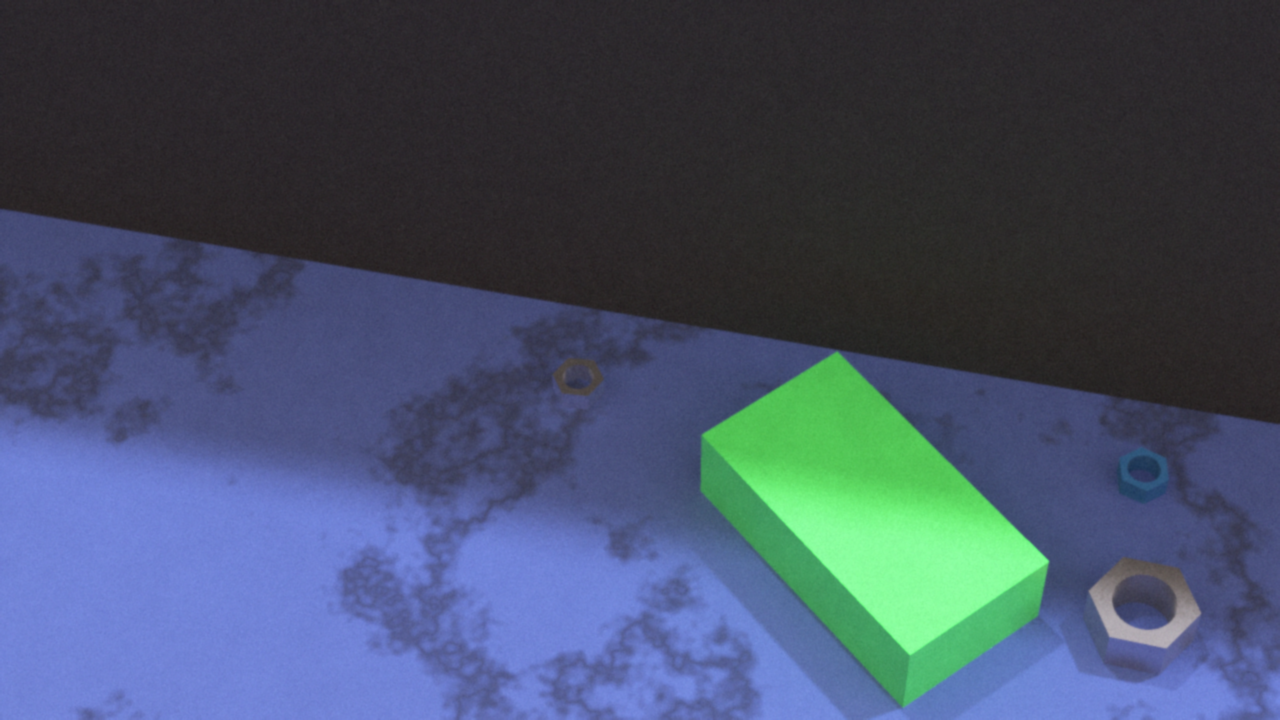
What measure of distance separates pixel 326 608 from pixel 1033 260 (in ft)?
0.522

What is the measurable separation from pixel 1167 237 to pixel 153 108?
0.695ft

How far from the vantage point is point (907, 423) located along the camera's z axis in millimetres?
566

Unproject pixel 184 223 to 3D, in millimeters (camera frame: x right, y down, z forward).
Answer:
(-101, -30, 618)

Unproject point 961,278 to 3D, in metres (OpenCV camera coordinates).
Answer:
(0.066, -0.017, 0.575)

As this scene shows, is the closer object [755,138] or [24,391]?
[755,138]

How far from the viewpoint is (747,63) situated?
1.768 feet

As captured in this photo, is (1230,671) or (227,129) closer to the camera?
(1230,671)

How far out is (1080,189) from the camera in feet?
1.792

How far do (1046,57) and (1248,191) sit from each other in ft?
0.165

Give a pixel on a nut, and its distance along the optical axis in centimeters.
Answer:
(574, 373), 59.6 centimeters

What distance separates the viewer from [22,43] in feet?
1.907

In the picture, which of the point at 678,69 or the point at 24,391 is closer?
the point at 678,69

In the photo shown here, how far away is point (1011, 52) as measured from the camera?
521 mm

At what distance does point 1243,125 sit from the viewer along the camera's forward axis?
0.523 metres

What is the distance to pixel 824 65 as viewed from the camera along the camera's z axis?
1.754 ft

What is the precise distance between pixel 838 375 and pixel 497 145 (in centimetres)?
8.4

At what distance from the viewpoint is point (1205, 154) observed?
1.742ft
